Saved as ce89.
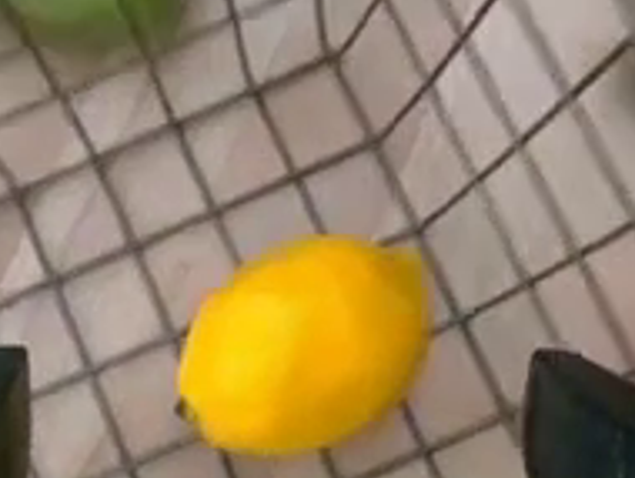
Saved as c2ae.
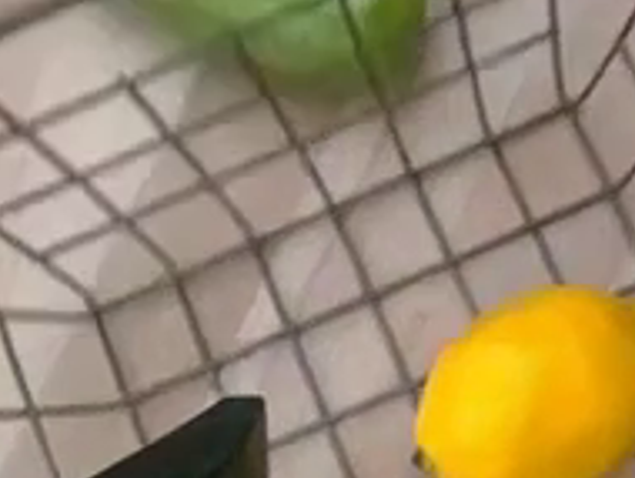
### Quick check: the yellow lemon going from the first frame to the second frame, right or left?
Right.

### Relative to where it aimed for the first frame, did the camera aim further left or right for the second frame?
Left.

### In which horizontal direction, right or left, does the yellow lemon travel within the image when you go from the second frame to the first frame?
Left.

